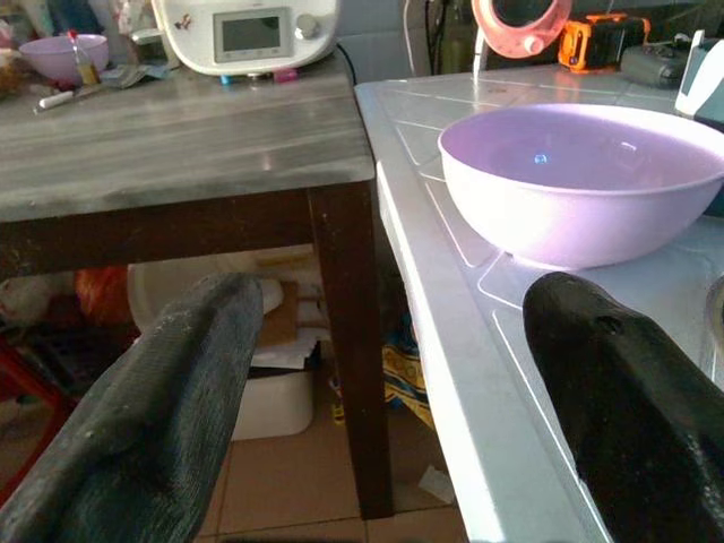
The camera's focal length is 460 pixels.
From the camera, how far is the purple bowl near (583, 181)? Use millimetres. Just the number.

277

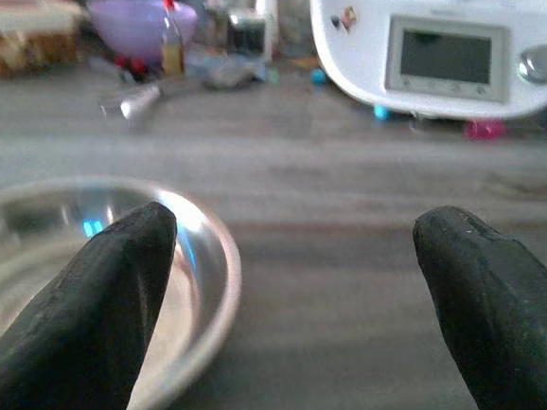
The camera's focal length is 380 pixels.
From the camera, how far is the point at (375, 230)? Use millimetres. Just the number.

231

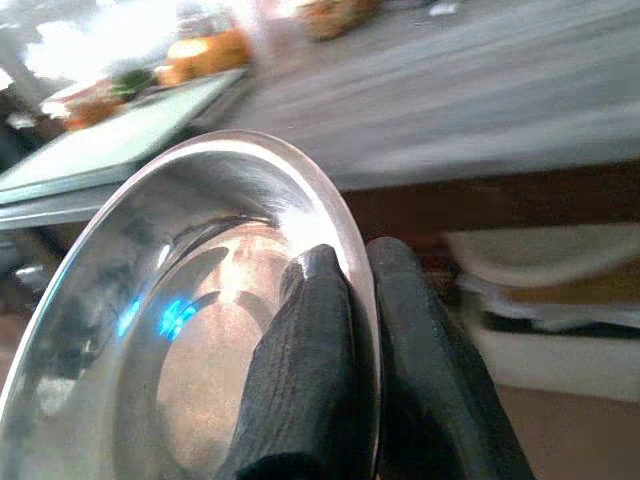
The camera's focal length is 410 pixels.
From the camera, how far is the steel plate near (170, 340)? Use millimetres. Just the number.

166

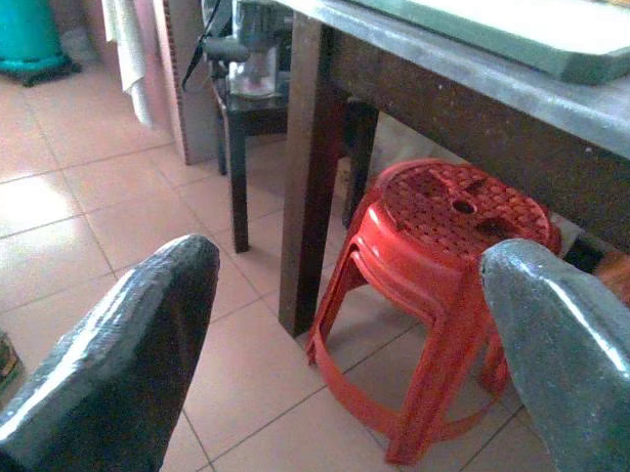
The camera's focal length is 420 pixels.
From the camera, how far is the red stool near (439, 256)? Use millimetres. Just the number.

523

